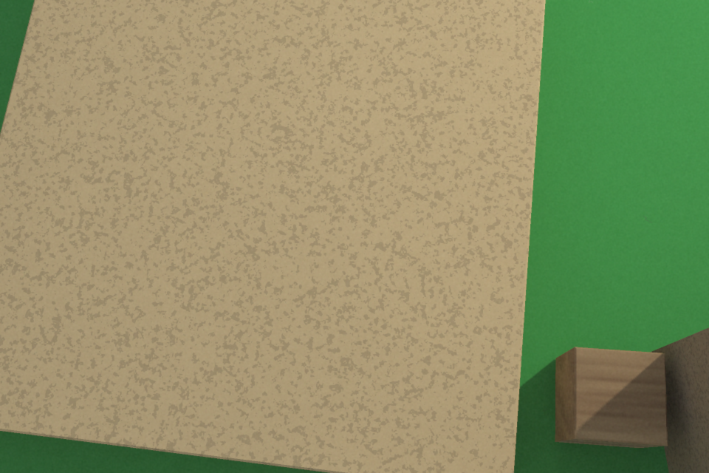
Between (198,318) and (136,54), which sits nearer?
(198,318)

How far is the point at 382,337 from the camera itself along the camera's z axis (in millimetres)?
319

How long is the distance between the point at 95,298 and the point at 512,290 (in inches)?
6.47

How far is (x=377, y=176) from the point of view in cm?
33.7

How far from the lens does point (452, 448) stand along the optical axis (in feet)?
1.008

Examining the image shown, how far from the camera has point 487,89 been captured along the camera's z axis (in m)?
0.347

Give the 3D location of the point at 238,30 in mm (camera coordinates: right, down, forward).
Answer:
(-50, -89, 356)

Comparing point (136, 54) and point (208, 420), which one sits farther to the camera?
point (136, 54)

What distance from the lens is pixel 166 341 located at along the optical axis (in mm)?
320

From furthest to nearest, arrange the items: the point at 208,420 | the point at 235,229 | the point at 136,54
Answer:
1. the point at 136,54
2. the point at 235,229
3. the point at 208,420

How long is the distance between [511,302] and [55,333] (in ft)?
0.586

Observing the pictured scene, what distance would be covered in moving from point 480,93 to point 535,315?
0.100 metres

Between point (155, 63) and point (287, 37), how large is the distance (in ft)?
0.189

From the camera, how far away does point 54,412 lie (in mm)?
313

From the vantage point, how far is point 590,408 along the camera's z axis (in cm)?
31.8

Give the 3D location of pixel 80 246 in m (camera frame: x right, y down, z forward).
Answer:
(-0.110, 0.004, 0.331)

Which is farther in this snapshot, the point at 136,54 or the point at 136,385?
the point at 136,54

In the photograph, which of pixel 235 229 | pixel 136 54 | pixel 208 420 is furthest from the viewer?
pixel 136 54

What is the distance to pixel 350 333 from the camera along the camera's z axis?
0.320m

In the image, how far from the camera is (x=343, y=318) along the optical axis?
0.321 meters

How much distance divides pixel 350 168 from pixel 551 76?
12.2cm

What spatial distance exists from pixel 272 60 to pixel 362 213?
78mm

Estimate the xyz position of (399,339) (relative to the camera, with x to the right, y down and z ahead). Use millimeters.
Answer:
(18, 40, 319)
